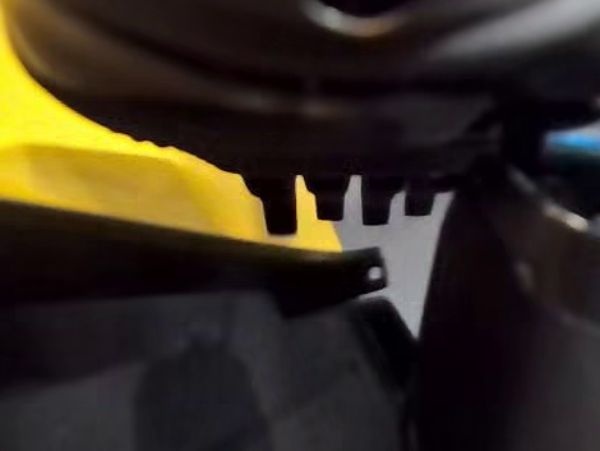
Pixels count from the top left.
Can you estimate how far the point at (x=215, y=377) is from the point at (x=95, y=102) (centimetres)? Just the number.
6.8
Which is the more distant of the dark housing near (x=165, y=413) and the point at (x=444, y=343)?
dark housing near (x=165, y=413)
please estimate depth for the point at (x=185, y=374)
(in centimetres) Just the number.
9.2
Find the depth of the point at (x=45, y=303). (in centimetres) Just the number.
8.0
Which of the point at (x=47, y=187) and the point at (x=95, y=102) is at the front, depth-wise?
point at (x=95, y=102)
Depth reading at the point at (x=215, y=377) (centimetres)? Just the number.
9.8
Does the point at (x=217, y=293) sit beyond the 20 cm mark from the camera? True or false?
False
